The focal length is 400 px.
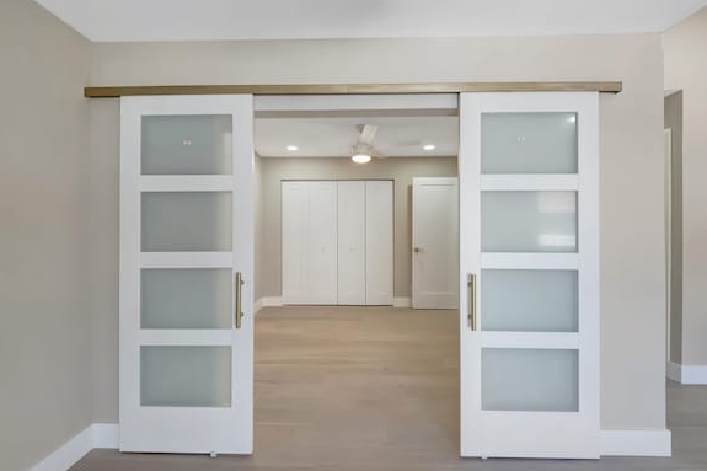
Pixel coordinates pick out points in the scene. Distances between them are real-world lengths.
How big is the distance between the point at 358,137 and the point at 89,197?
3593 millimetres

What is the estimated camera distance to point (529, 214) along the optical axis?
8.30 ft

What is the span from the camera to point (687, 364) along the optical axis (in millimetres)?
3627

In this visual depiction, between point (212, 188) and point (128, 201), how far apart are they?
0.54 metres

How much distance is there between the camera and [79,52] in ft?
8.06

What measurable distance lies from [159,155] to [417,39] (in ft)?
5.97

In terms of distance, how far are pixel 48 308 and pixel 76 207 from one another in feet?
2.05

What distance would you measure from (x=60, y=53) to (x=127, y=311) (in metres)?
1.59

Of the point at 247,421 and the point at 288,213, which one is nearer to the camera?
the point at 247,421

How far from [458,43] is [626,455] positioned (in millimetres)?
2768

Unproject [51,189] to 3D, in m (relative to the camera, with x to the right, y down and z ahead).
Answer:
(-1.71, -0.26, 2.23)

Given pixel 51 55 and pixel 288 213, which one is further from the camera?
pixel 288 213

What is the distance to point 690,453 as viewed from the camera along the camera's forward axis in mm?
2537

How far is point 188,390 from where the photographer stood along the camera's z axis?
2559mm

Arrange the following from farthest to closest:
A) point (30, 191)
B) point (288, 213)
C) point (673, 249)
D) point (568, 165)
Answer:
point (288, 213) > point (673, 249) > point (568, 165) > point (30, 191)

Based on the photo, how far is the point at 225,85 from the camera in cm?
253

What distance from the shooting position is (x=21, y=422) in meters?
2.03

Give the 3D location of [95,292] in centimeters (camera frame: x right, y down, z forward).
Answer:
(-167, 36, 257)

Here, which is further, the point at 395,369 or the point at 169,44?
the point at 395,369

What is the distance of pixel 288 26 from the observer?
7.93ft

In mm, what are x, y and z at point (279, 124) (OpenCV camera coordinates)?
(-901, -1352, 4851)

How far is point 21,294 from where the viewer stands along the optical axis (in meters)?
2.03

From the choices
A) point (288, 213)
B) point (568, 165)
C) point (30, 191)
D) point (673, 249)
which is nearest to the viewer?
point (30, 191)
